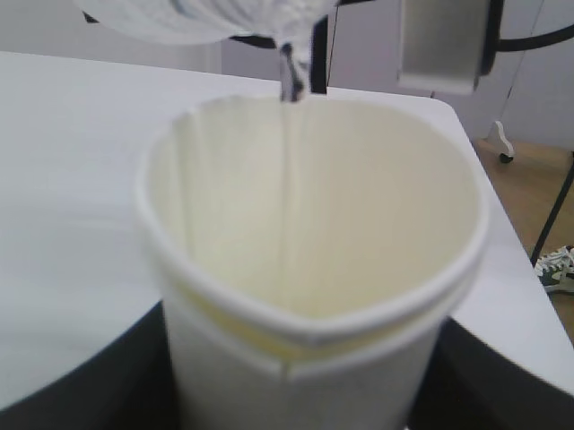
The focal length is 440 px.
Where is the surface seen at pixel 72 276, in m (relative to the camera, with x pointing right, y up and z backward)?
(-0.119, -0.042, -0.247)

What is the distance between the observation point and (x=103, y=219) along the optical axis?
289mm

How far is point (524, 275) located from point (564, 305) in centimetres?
114.1

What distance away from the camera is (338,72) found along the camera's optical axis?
5.568 feet

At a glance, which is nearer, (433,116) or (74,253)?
(74,253)

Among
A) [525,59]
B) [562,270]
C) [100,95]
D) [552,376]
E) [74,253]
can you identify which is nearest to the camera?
[552,376]

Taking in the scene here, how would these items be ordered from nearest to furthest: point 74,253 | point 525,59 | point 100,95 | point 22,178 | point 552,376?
point 552,376 → point 74,253 → point 22,178 → point 100,95 → point 525,59

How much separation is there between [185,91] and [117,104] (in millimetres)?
72

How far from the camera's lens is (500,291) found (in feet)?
0.858

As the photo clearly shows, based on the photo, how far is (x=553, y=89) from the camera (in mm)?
1855

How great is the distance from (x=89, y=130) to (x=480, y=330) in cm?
34.1

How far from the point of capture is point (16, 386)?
0.630ft

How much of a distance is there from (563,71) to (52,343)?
2.106 meters

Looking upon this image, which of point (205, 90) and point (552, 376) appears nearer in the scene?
point (552, 376)

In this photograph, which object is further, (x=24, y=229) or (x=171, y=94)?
(x=171, y=94)

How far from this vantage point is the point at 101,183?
32.4cm

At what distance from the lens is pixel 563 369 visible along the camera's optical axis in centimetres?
22.0

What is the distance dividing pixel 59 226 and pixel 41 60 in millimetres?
332

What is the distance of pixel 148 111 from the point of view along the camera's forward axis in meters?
0.430

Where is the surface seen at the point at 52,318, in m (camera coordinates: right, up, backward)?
(-0.117, -0.059, -0.223)

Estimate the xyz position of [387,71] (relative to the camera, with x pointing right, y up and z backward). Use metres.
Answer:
(0.383, 0.492, -1.685)

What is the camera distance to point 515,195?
168.3cm

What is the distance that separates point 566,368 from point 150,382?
22.3 cm
